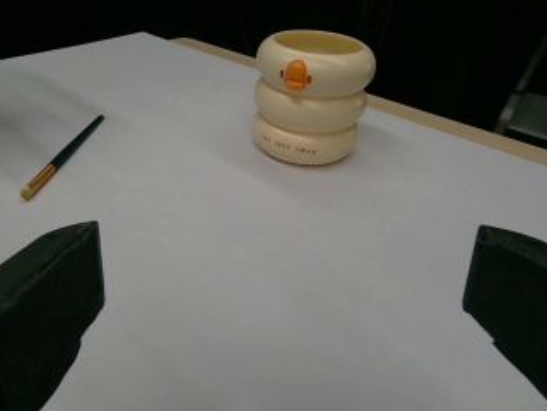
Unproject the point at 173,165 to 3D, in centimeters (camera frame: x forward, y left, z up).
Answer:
(33.2, 9.1, 3.6)

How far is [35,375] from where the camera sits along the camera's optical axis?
0.188 ft

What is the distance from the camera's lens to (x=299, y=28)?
146.3 cm

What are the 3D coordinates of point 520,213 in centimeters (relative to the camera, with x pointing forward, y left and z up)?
(31.4, -19.9, -0.6)

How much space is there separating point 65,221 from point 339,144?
9.19 inches

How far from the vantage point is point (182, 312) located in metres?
0.211

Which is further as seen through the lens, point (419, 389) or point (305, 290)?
point (305, 290)

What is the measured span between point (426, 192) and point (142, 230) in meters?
0.236

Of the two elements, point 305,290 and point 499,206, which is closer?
point 305,290

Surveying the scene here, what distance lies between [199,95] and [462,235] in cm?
33.4

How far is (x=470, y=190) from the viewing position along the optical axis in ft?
1.104

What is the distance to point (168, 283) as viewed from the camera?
0.227 metres

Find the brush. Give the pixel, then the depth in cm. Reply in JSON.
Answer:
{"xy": [60, 158], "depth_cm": 31.9}

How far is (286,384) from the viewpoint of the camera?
7.26 inches

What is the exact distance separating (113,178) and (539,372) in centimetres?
30.4

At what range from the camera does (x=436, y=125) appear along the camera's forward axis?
486mm

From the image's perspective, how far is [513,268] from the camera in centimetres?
8.0

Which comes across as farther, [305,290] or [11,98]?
[11,98]
